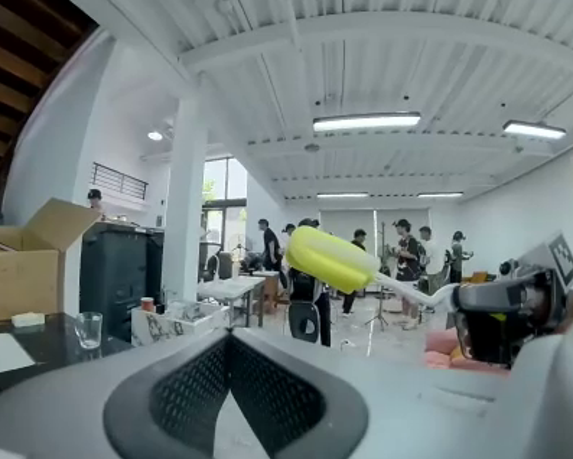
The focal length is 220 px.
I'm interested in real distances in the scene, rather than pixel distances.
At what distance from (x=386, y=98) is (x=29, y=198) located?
3.514 m

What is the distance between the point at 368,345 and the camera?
2735 mm

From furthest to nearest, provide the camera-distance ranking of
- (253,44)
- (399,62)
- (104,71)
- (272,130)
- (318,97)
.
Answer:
(272,130) > (318,97) > (399,62) > (253,44) > (104,71)

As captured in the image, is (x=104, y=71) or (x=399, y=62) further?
(x=399, y=62)

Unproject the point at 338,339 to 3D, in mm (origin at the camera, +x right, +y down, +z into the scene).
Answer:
(767, 1508, 2919)

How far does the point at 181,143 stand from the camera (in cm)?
166.4

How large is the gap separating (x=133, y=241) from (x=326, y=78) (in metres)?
2.296

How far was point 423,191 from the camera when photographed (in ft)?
15.251

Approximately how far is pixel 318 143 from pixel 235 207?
220.9 cm

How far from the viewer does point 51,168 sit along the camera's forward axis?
849 millimetres

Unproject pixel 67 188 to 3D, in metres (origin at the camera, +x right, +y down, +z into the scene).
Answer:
(-1.180, -0.231, 0.789)

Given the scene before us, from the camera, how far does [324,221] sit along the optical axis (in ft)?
16.806

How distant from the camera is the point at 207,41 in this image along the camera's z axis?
4.504 feet

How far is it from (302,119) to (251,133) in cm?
76.7

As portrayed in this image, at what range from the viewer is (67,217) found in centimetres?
70.3

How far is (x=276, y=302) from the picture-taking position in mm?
4443

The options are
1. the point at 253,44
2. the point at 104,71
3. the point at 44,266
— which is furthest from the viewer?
the point at 253,44

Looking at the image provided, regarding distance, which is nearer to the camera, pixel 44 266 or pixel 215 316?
pixel 44 266

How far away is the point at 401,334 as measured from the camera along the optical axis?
3.143 metres

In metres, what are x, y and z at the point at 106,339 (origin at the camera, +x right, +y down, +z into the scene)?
(-0.570, 0.384, 0.511)

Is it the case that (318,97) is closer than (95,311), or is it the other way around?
(95,311)

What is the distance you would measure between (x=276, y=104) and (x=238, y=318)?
2895mm

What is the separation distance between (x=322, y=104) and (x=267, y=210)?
270.4 centimetres
